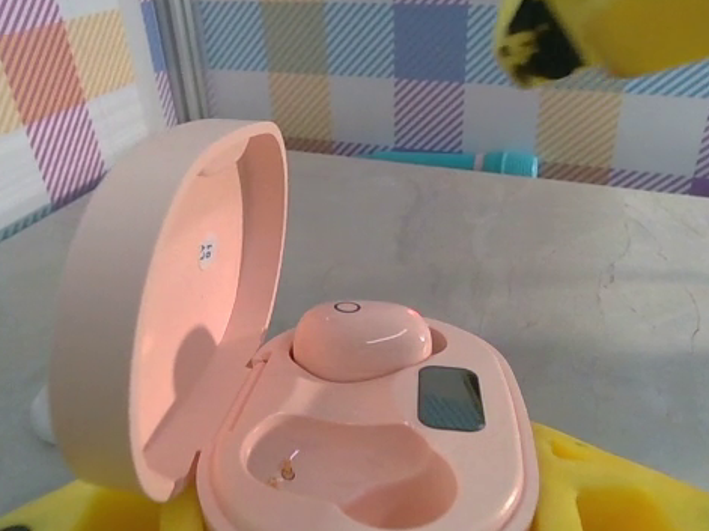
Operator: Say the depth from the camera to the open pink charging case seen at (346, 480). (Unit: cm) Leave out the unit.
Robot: 7
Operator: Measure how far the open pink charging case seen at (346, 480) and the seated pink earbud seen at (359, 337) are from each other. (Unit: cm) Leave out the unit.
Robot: 2
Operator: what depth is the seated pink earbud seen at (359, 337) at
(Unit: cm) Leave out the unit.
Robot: 9
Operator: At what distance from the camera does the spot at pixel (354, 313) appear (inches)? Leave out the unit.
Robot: 4
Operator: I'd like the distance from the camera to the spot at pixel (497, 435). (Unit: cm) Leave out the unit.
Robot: 7
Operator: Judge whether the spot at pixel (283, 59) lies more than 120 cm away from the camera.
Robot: No
